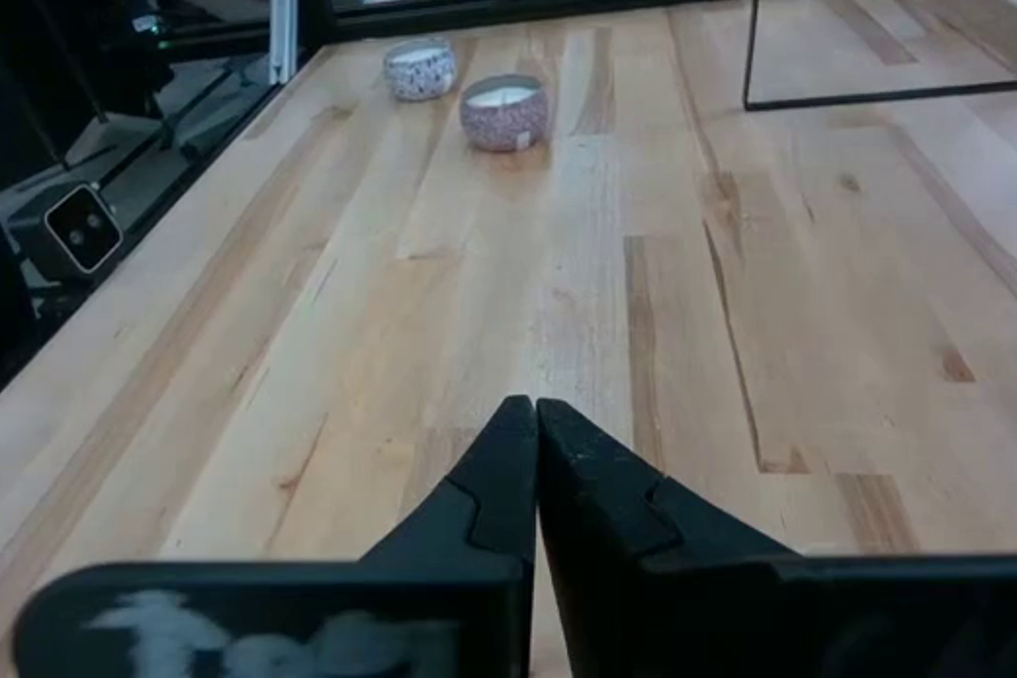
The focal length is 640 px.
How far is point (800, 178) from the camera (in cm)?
37.0
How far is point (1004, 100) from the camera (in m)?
0.403
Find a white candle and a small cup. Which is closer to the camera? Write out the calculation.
White candle: pixel (503, 94), depth ≈ 44.4 cm
Small cup: pixel (421, 73), depth ≈ 53.0 cm
Compare the depths: 44.4 < 53.0
Closer to the camera: white candle
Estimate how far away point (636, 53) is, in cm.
55.5
